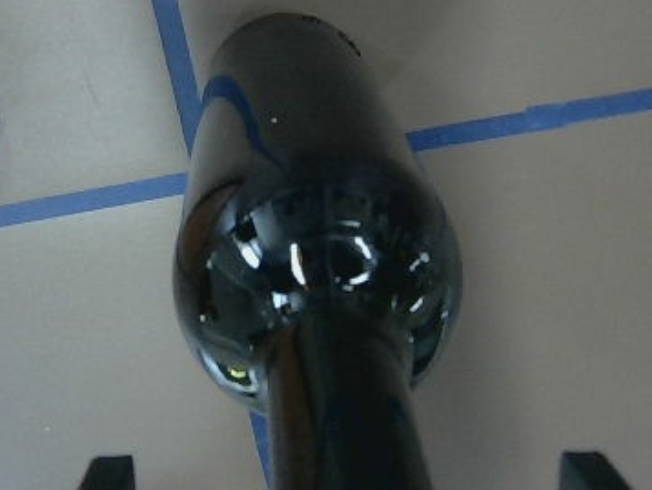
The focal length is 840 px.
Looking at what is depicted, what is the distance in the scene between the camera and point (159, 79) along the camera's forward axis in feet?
1.091

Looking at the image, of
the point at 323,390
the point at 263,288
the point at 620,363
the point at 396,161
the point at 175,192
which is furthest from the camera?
the point at 620,363

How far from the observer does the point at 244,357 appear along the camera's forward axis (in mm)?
188

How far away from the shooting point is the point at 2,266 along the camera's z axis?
0.367 metres

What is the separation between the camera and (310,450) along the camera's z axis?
144mm

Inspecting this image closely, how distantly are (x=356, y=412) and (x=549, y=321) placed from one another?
277 mm

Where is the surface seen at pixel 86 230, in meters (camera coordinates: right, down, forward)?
(-0.104, -0.006, 0.362)

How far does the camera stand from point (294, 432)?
0.495 feet

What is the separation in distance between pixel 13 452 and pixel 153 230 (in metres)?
0.145

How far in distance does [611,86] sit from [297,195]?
0.213 m

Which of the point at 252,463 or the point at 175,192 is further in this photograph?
the point at 252,463

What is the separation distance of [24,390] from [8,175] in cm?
11.3

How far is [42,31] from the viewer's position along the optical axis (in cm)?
31.8

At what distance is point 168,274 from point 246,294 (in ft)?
0.651

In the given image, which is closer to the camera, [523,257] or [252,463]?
[523,257]

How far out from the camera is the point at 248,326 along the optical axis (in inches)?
7.32

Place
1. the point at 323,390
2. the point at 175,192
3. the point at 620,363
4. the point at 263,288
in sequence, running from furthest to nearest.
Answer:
the point at 620,363
the point at 175,192
the point at 263,288
the point at 323,390

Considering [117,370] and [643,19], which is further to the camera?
[117,370]

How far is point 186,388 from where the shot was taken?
408 mm

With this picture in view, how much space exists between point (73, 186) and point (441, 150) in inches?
6.17

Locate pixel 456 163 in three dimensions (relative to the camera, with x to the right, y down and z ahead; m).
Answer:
(0.056, -0.035, 0.363)

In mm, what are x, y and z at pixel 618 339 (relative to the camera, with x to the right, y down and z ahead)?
(140, 45, 417)

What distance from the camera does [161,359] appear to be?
399 mm
